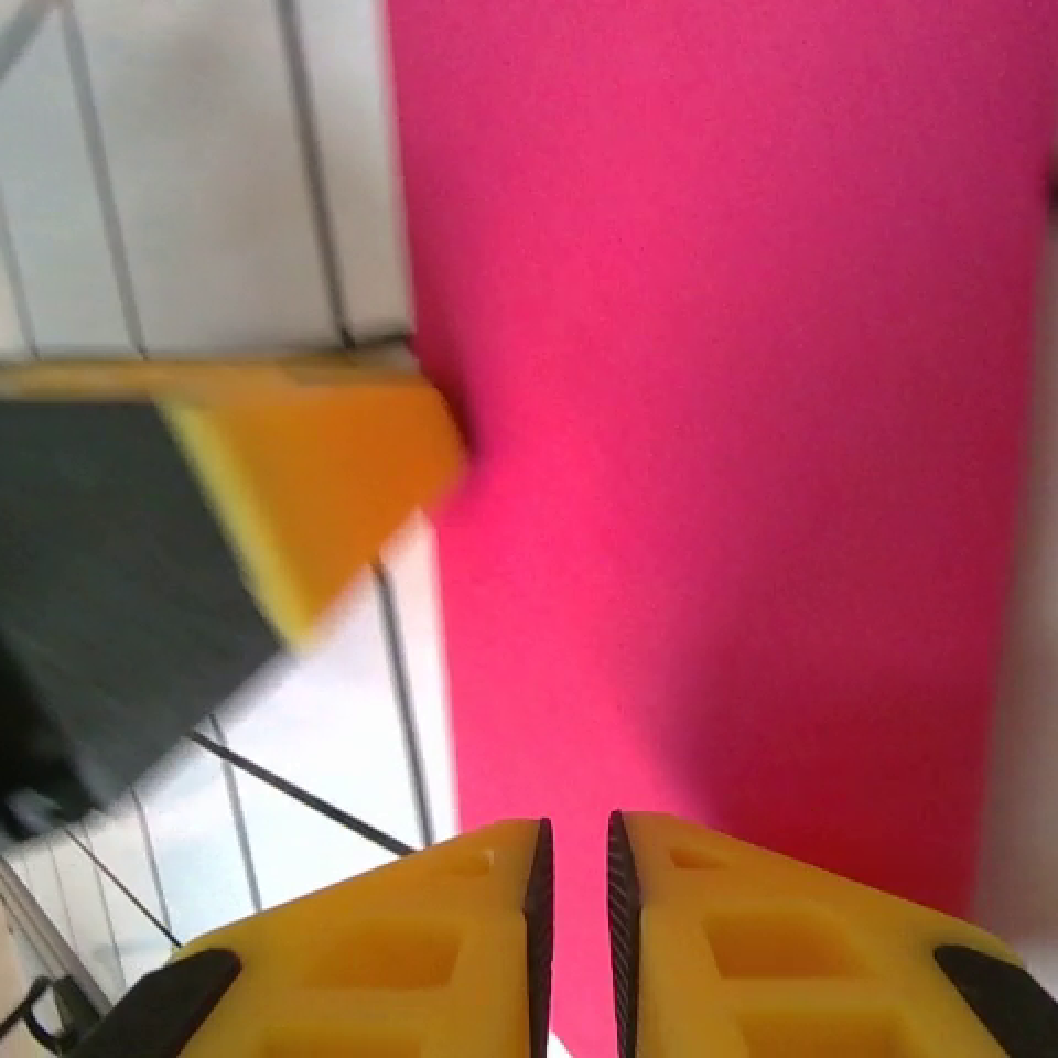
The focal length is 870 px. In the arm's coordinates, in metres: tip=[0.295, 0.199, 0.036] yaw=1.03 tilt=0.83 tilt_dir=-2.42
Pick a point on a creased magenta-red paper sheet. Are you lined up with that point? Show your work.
Creased magenta-red paper sheet: at (728, 241)
Spot straight below the gripper: (727, 773)
Offset right in the image ≈ 0.000 m
Offset up in the image ≈ 0.064 m
Image right, in the arm's axes = (cos(yaw), sin(yaw)) = (cos(1.03), sin(1.03)) = (0.515, 0.857)
Image up, in the arm's axes = (-sin(yaw), cos(yaw)) = (-0.857, 0.515)
Move = offset right × image right + offset up × image up = 0.000 × (0.515, 0.857) + 0.064 × (-0.857, 0.515) = (-0.055, 0.033) m
Target = tip + move = (0.295, 0.199) + (-0.055, 0.033) = (0.240, 0.232) m
Distance to move = √((-0.055)² + 0.033²) = 0.064 m
Lined up (within 0.02 m)? 0.064 ≥ 0.02, so no
